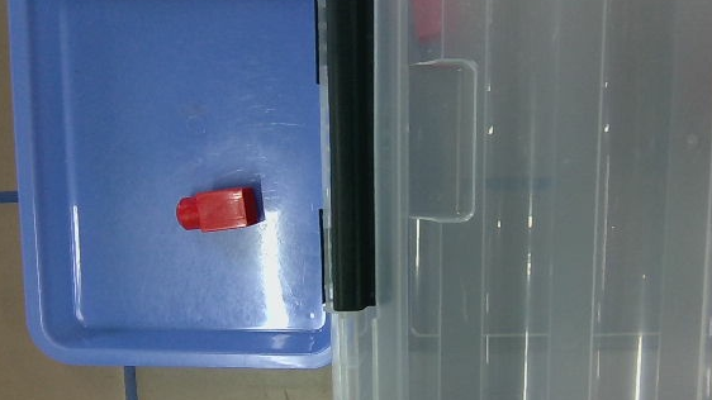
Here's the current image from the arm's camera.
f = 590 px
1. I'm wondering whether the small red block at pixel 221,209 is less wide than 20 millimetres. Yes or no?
No
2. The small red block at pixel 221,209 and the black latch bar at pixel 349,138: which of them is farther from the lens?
The small red block
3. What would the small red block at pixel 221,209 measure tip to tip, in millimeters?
Approx. 63 millimetres
